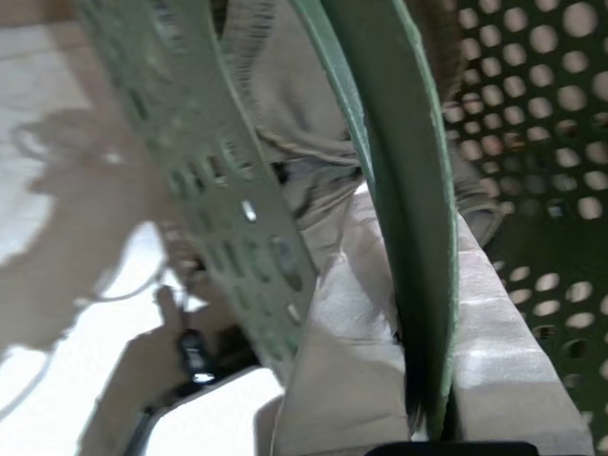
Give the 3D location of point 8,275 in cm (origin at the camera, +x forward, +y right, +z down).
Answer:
(66.1, -35.8, 5.8)

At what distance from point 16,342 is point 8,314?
0.036 meters

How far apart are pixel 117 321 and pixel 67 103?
297 millimetres

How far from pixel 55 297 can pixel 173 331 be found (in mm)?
150

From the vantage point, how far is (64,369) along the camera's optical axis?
66.8 centimetres

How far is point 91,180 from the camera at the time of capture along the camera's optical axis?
2.318 feet

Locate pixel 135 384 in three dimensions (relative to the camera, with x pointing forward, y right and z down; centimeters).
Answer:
(67.4, -21.2, 19.9)

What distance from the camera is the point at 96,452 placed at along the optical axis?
648 millimetres

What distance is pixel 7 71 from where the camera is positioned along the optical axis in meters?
0.689

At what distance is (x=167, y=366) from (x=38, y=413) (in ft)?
0.500

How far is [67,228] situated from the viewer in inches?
27.18

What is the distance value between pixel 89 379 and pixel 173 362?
0.329ft

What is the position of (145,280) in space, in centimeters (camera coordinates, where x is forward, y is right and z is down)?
(71.7, -21.2, 7.1)

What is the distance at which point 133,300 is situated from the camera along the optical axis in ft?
2.324

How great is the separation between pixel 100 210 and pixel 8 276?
0.131 m

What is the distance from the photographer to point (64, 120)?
705 mm

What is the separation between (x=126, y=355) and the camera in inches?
26.85

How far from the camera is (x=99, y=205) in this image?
0.707 metres
